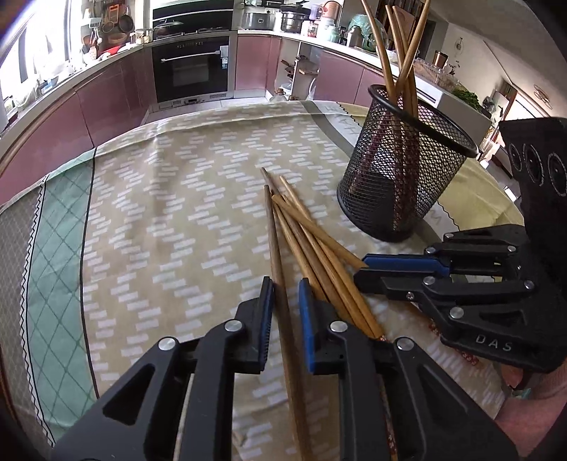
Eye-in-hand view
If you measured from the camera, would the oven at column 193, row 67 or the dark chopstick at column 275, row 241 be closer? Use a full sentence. Weighing the oven at column 193, row 67 against the dark chopstick at column 275, row 241 for camera distance, the nearer is the dark chopstick.
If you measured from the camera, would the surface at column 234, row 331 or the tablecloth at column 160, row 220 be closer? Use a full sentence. Weighing the surface at column 234, row 331 against the tablecloth at column 160, row 220 for camera distance, the nearer is the surface at column 234, row 331.
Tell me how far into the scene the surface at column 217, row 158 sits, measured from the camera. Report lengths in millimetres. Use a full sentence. The distance between the lens and the surface at column 217, row 158 is 193 mm.
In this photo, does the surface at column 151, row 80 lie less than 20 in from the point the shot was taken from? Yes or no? no
